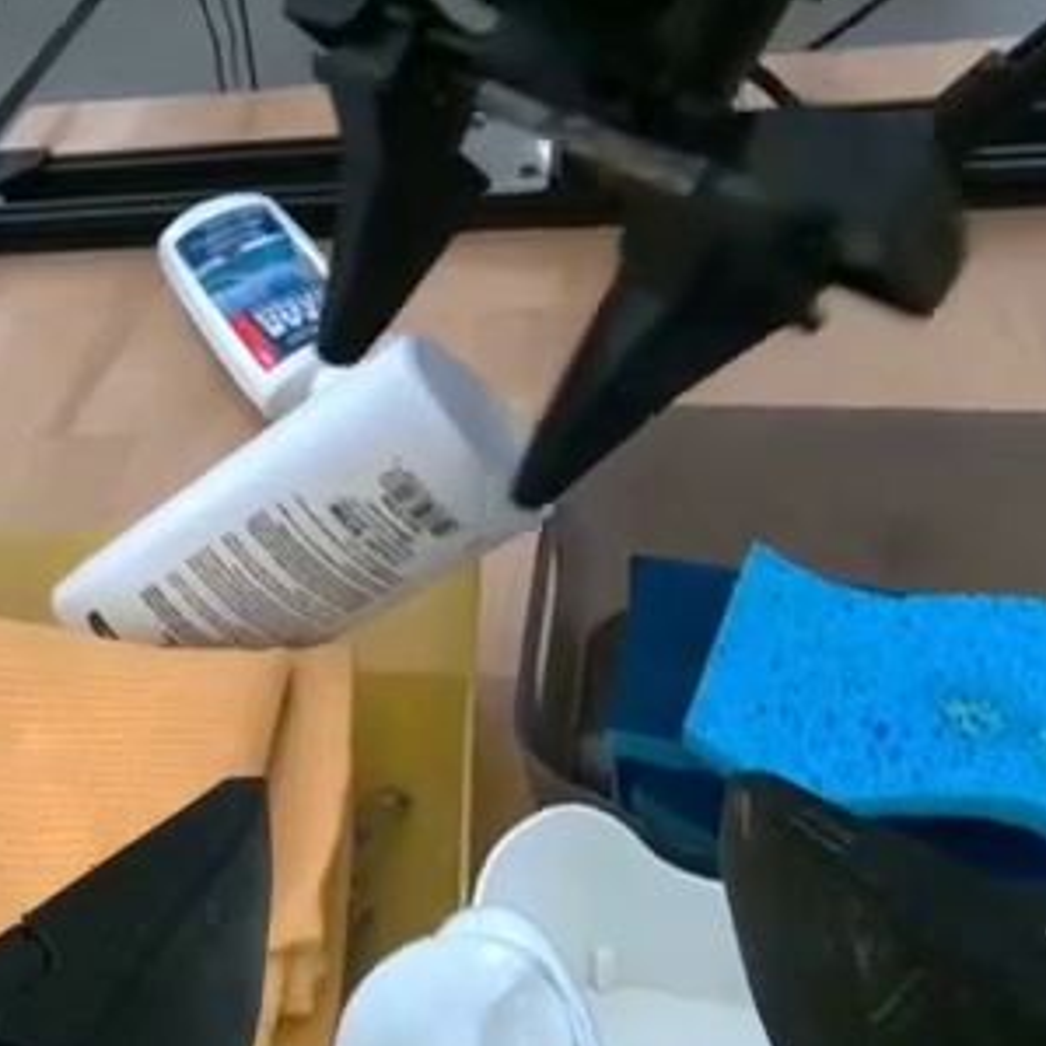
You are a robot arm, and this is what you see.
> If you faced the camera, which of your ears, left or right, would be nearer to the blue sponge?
Left
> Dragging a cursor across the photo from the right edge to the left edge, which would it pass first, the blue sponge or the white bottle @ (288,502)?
The blue sponge
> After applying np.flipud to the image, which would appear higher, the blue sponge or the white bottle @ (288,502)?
The blue sponge
